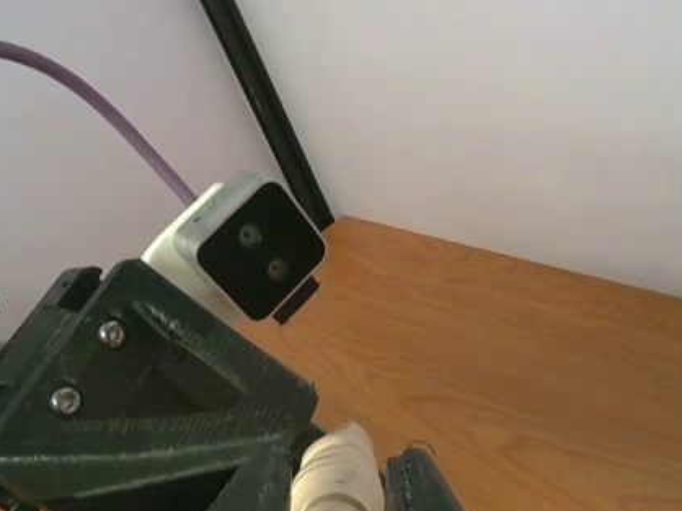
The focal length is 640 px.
In this image, the point at [77, 133] is behind the point at [100, 506] by roughly 522 millimeters.
The extra depth of the point at [547, 322] over the point at [633, 423] is 115 millimeters.
The point at [162, 100] lies at roughly 744 millimeters from the camera.
In this image, the depth of the point at [473, 490] is roughly 472 millimeters.
